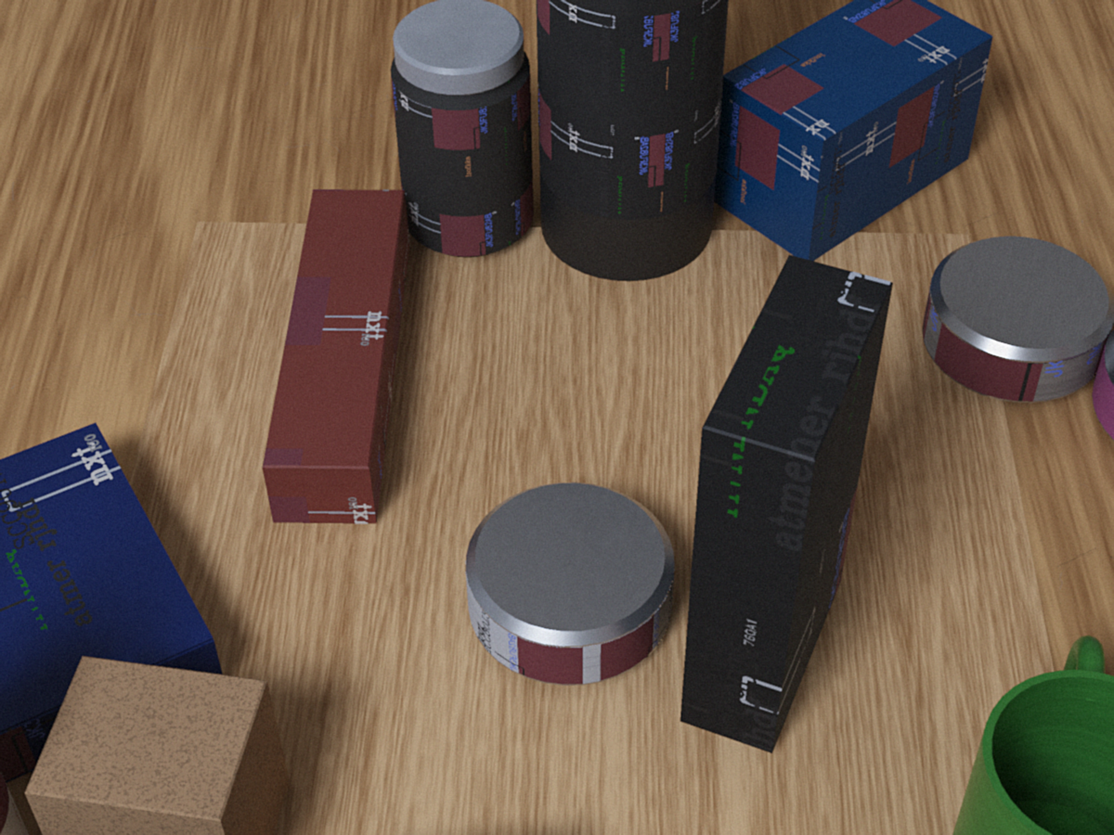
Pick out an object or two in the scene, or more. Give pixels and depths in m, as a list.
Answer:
- jar [463, 126]: 0.828 m

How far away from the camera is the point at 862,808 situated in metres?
0.677

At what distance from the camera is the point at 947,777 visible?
0.686 m

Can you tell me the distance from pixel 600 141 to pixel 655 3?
0.260 feet

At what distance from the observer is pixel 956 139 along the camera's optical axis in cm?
92.2

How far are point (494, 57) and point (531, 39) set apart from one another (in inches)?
8.64

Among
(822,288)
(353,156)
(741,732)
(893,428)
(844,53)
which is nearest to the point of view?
(822,288)

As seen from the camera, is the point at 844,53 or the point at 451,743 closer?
the point at 451,743

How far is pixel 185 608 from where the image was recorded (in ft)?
2.319

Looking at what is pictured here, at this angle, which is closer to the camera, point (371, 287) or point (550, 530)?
point (550, 530)

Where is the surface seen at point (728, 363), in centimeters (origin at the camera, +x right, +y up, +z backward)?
(8.1, 2.6, -84.2)

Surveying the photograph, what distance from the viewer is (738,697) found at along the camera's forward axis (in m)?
0.676

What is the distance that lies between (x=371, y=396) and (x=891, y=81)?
0.300 m

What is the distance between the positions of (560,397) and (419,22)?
189 mm

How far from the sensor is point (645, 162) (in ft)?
2.715

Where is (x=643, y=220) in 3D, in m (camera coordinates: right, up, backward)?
(0.042, 0.095, -0.853)

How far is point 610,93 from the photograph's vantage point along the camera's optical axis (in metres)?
0.800

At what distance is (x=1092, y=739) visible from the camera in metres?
0.639
